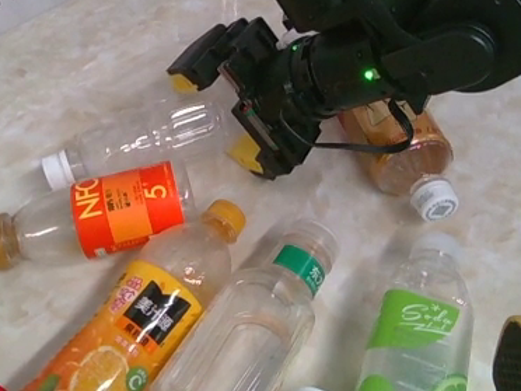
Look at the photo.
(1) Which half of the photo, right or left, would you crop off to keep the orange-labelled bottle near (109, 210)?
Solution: right
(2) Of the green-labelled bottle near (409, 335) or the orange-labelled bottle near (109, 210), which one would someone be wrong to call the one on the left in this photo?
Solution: the green-labelled bottle
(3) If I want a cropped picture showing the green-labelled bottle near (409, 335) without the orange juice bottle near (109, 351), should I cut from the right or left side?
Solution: left
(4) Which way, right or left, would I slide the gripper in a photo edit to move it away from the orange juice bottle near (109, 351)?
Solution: right
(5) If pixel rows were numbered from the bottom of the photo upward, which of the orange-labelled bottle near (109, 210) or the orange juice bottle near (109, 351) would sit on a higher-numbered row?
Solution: the orange-labelled bottle
